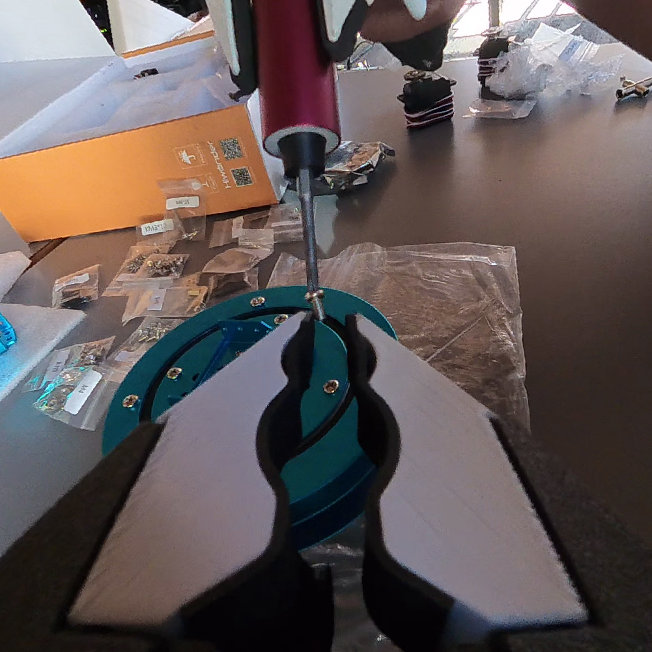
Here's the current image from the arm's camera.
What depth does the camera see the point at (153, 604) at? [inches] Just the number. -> 2.5
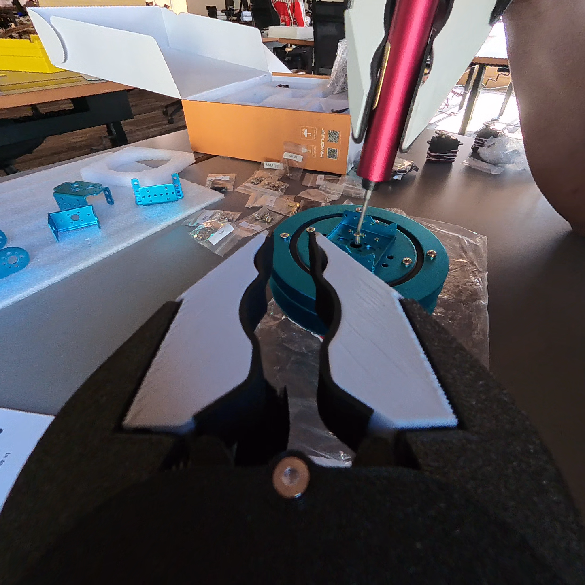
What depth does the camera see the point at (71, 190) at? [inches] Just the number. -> 15.1
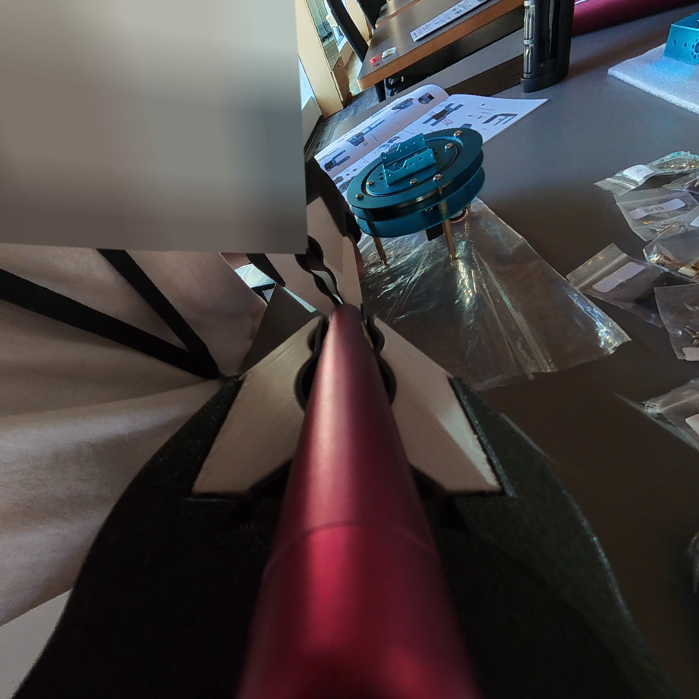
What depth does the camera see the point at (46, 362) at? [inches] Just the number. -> 6.6
